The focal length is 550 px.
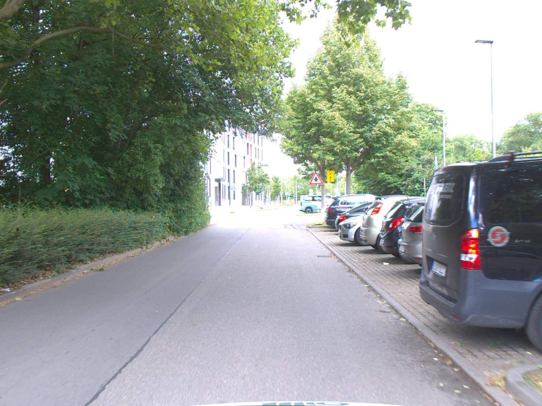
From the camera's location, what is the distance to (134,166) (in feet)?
56.6

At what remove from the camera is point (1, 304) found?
7.75m

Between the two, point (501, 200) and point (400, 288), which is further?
point (400, 288)

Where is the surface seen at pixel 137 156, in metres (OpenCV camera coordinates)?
(-3.92, -1.32, 16.09)

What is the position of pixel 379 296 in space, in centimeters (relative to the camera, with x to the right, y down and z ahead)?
(174, 143, 877)

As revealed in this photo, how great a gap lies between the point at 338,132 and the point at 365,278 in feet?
60.1

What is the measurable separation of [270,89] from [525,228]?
14.2m

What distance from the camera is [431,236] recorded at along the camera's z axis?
638 centimetres

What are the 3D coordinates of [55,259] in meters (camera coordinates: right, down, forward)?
(-4.03, 1.01, 10.29)

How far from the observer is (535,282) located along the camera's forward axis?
5077 millimetres

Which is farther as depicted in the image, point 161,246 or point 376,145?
point 376,145

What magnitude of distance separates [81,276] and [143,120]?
30.2ft

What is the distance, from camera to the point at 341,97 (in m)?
28.5

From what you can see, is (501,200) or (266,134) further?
(266,134)

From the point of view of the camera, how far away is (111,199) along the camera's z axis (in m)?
17.8

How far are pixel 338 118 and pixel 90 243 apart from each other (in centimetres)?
1852

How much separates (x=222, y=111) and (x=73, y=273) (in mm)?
9129

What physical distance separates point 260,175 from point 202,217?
47.7m

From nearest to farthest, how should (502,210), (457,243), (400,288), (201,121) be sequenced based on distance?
(502,210), (457,243), (400,288), (201,121)

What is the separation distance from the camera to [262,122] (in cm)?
1920

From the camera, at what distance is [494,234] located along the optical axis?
5071 mm

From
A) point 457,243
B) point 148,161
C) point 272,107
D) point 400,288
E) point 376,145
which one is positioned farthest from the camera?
point 376,145

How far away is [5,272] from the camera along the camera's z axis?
26.5 ft
